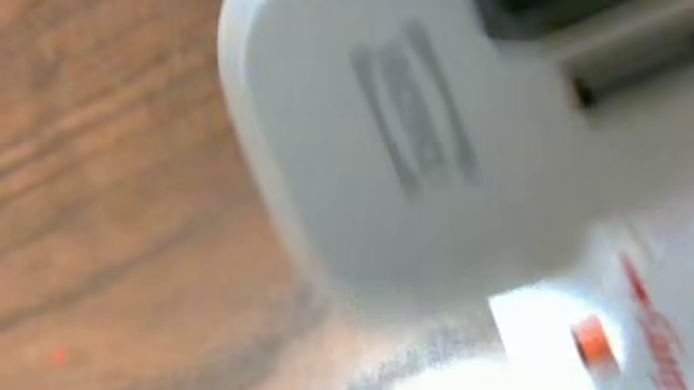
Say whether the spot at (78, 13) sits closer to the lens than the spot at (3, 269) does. yes
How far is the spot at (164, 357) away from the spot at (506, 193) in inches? 4.6
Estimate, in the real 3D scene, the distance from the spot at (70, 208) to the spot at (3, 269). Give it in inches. 1.2
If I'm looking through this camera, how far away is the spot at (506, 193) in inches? 2.8
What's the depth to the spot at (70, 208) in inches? 6.4
